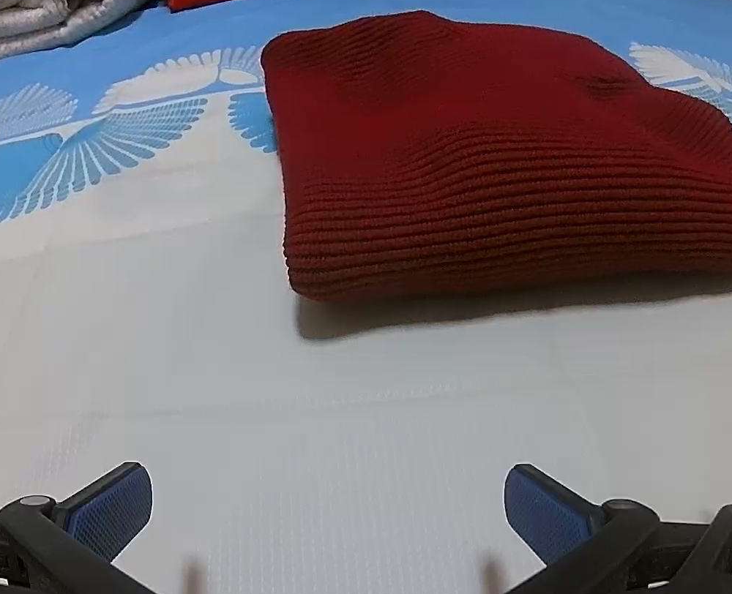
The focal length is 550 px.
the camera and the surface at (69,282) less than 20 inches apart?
yes
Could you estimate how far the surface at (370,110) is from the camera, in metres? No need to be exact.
About 0.34 metres.
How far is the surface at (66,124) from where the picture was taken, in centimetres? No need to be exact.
The depth is 48 centimetres.
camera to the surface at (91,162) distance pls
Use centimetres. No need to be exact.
Estimated at 41 centimetres.
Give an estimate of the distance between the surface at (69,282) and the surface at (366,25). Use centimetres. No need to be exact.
It comes to 28 centimetres.
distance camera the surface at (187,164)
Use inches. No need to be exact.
Estimated at 16 inches.
